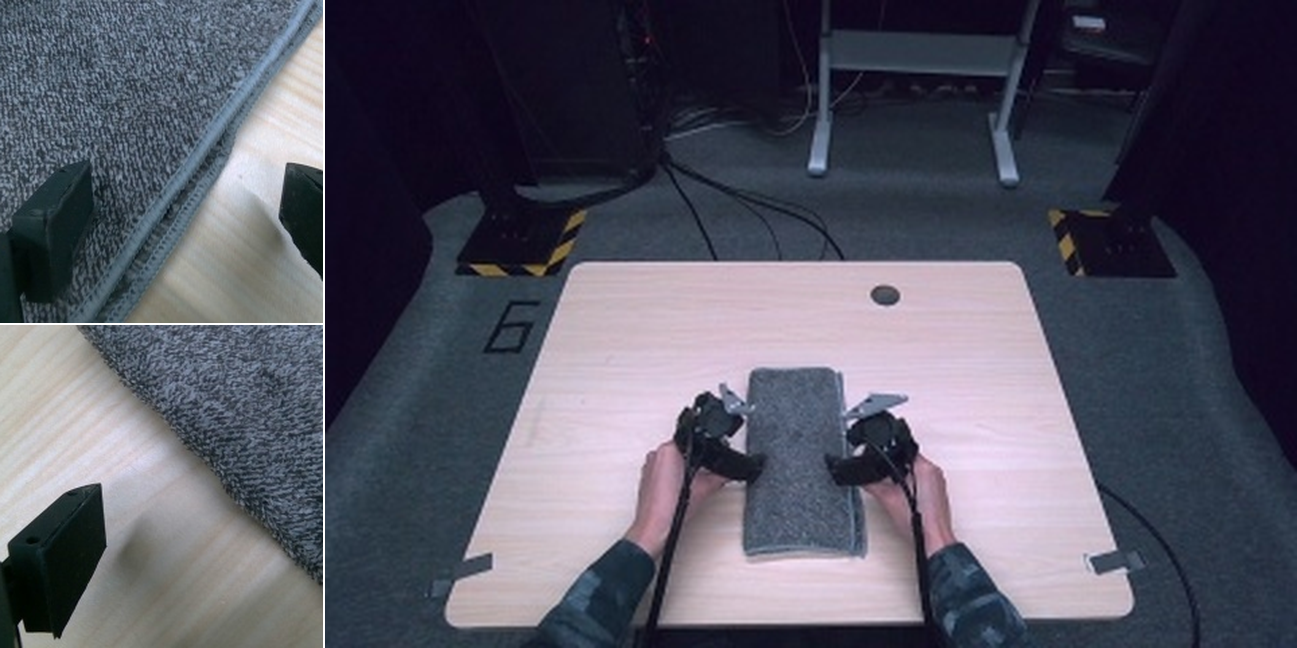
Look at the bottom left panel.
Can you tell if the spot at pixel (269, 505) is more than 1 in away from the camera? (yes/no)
Yes.
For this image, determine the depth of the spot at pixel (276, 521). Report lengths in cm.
That's 8 cm.
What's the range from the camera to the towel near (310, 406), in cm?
About 9 cm from the camera.
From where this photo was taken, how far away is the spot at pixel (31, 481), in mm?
Roughly 130 mm from the viewpoint.
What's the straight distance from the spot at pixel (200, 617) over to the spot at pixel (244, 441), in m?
The distance is about 0.06 m.
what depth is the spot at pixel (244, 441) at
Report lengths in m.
Somewhere near 0.09 m.
